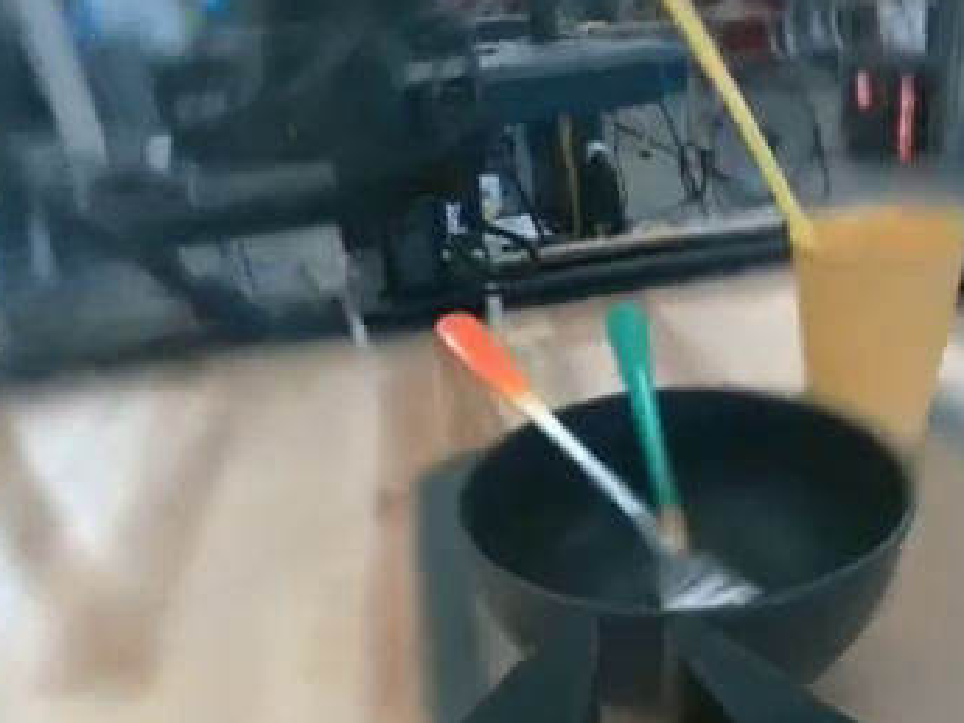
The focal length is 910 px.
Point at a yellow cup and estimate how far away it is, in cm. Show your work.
Location: (884, 256)
Endpoints: (800, 298), (948, 332)
Span in pixels = sqrt((948 - 800)^2 + (332 - 298)^2) = 152 px
Physical span: about 6.7 cm
Distance from the camera = focal length * physical span / span in pixels = 910 * 6.7 / 152 = 40.1 cm
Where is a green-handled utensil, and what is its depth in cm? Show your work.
Location: (629, 326)
Endpoints: (623, 303), (667, 540)
Span in pixels = sqrt((667 - 623)^2 + (540 - 303)^2) = 241 px
Physical span: about 9.7 cm
Distance from the camera = focal length * physical span / span in pixels = 910 * 9.7 / 241 = 36.6 cm
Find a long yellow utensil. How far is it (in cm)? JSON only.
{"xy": [696, 32], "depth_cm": 36.6}
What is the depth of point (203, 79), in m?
0.516
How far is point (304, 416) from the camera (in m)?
0.570
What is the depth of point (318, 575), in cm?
40.4
